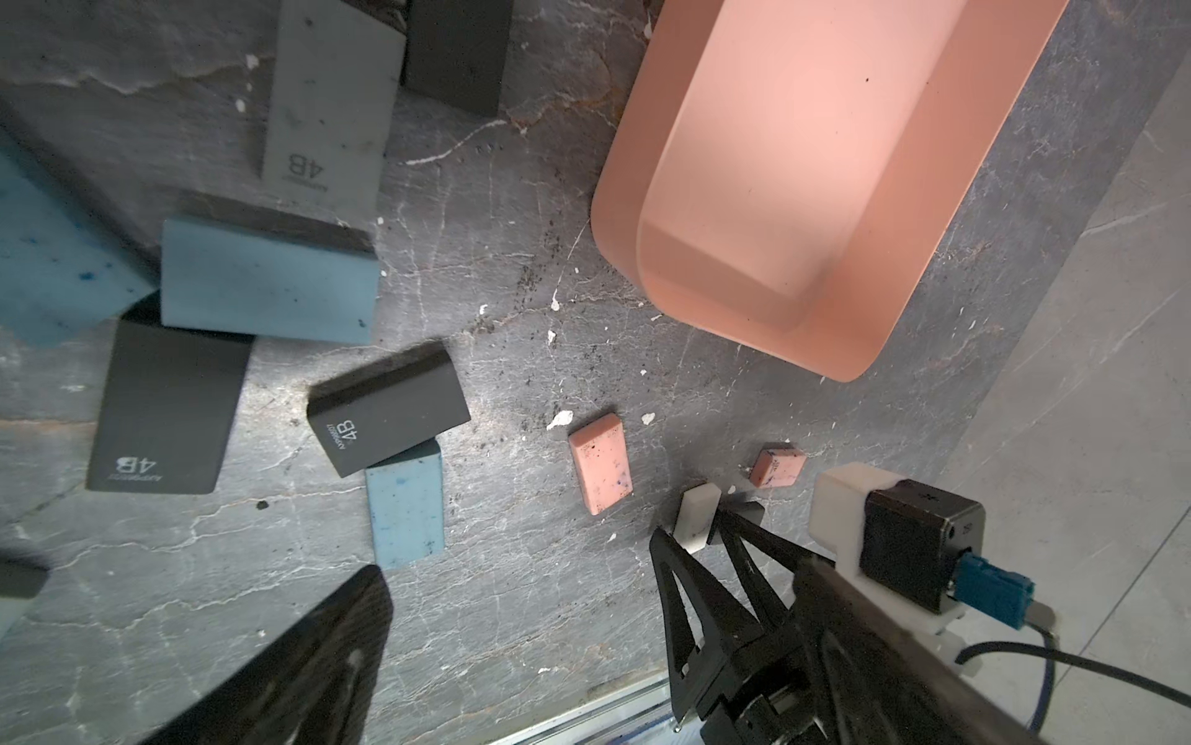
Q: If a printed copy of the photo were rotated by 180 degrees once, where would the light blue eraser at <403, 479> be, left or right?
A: right
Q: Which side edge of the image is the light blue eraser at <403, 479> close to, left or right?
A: left
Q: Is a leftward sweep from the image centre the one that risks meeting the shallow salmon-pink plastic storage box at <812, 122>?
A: no
